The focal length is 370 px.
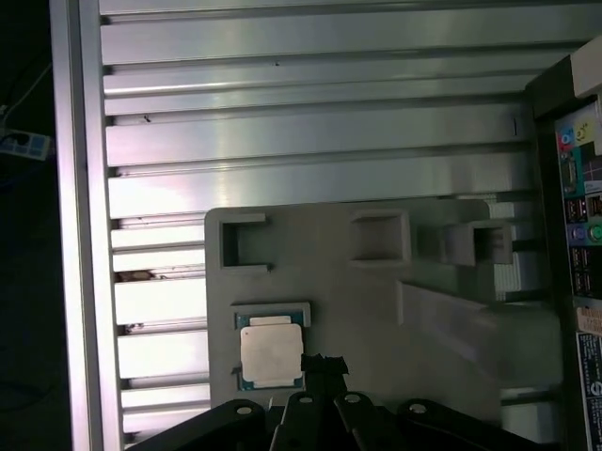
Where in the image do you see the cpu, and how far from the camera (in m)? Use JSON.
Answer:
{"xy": [271, 355], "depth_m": 0.258}

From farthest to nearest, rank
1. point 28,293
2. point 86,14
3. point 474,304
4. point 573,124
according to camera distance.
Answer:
point 28,293
point 86,14
point 573,124
point 474,304

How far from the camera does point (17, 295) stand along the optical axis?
1046 mm

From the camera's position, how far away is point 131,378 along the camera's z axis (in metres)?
0.275

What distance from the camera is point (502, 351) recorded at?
0.461 feet

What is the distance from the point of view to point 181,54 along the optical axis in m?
0.286

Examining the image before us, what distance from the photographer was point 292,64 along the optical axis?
0.290 m

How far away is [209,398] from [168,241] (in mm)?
121

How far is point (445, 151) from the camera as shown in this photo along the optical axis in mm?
292

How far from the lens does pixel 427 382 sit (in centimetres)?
27.8

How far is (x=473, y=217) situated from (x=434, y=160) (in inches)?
2.11

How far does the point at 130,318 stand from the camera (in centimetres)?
27.6

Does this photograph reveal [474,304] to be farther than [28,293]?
No

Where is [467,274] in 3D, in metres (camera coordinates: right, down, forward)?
(0.128, 0.034, 0.283)

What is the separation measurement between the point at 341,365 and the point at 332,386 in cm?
1.8

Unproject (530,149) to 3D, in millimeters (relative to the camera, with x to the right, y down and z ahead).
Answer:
(184, -64, 294)

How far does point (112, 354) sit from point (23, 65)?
1203 mm

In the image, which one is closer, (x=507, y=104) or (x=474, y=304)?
(x=474, y=304)
